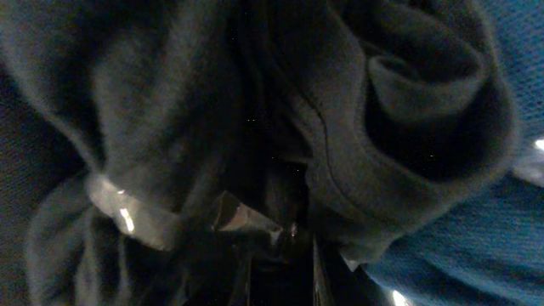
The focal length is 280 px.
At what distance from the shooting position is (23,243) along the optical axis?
79mm

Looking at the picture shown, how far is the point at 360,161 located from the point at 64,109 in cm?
6.9

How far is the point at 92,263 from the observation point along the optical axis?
75 mm

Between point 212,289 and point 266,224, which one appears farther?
point 266,224

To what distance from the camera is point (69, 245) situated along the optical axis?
0.079m

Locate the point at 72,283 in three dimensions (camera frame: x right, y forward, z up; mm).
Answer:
(-59, 82, -40)

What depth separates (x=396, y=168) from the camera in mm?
62

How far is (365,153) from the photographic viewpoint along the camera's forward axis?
0.062 meters

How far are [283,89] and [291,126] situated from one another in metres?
0.010

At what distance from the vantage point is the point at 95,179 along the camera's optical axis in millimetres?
72

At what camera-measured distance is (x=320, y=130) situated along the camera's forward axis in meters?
0.071

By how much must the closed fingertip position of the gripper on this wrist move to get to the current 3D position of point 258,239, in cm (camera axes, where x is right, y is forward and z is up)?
(-0.3, -1.0, 0.8)

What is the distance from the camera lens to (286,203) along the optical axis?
84mm

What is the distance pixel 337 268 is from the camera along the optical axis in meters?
0.070

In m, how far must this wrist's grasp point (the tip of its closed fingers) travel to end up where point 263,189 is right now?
0.026

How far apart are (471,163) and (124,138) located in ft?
0.257

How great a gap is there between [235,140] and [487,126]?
0.059 meters

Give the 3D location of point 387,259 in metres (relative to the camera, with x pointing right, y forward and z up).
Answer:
(0.036, 0.084, -0.033)

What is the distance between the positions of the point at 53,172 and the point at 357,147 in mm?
82

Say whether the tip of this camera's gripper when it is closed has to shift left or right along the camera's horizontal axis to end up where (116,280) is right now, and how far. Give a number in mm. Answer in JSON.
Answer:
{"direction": "left", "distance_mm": 43}

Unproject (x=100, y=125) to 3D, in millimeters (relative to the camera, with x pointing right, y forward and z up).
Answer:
(-39, 64, 6)

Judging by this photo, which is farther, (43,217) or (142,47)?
(43,217)

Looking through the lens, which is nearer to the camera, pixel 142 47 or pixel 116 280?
pixel 142 47
